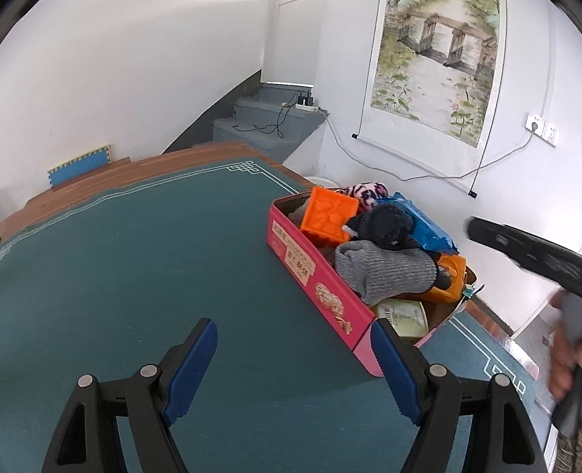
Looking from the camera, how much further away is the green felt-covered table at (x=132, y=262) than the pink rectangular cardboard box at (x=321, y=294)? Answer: 1.5 inches
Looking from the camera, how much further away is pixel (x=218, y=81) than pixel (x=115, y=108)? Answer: 16.7 inches
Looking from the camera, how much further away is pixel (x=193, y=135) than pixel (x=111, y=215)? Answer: 59.7 inches
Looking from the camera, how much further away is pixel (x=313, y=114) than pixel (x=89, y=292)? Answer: 47.2 inches
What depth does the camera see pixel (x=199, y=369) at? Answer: 3.2 inches
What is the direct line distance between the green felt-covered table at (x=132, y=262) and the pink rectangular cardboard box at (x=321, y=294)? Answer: 9.9 inches
